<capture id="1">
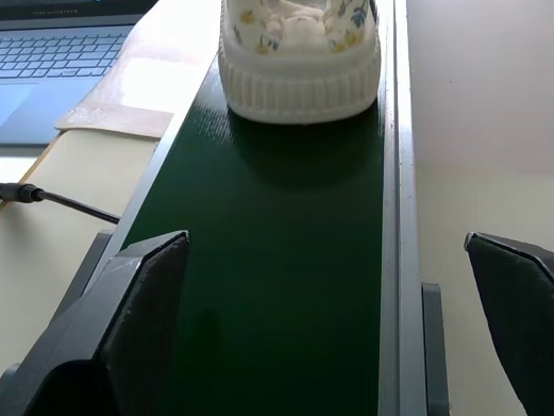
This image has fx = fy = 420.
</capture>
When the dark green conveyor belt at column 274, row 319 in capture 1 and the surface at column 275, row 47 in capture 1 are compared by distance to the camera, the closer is the dark green conveyor belt at column 274, row 319 in capture 1.
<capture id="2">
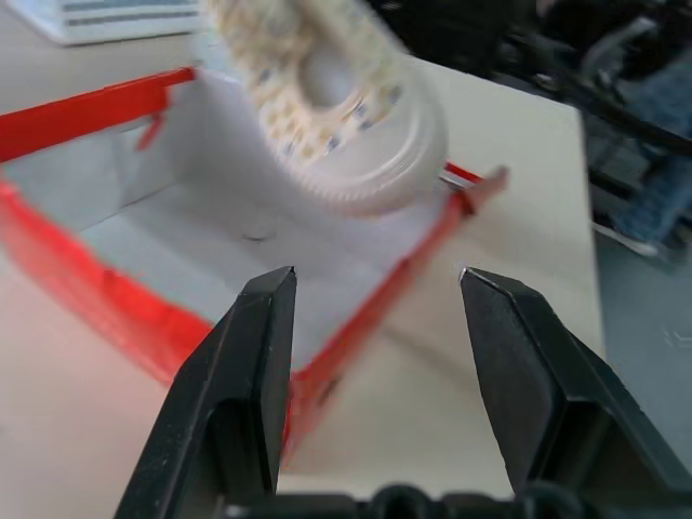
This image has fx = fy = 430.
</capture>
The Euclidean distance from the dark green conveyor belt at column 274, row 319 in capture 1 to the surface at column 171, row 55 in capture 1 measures 27.7 centimeters.
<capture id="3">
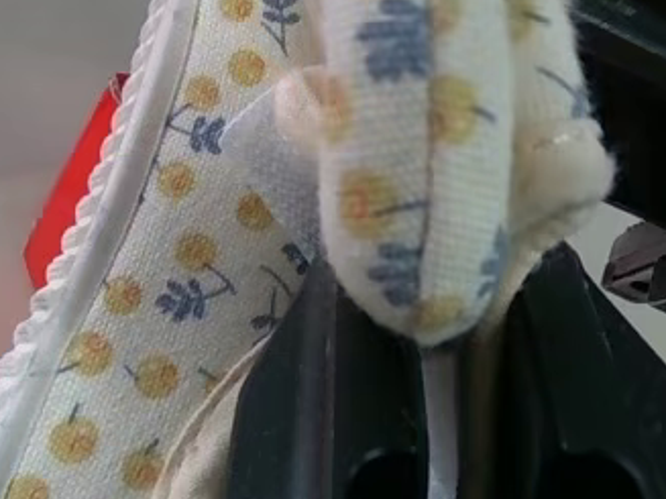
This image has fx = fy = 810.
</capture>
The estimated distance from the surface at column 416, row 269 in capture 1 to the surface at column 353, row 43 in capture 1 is 8.1 centimeters.
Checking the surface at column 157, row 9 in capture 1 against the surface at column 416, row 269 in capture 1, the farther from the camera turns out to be the surface at column 157, row 9 in capture 1.
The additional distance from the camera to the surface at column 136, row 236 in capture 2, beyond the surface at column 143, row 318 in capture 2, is 11.1 centimeters.
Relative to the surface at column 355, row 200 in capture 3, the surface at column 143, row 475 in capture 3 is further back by 3.6 centimeters.
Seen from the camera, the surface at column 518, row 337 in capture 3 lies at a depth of 6.9 centimeters.
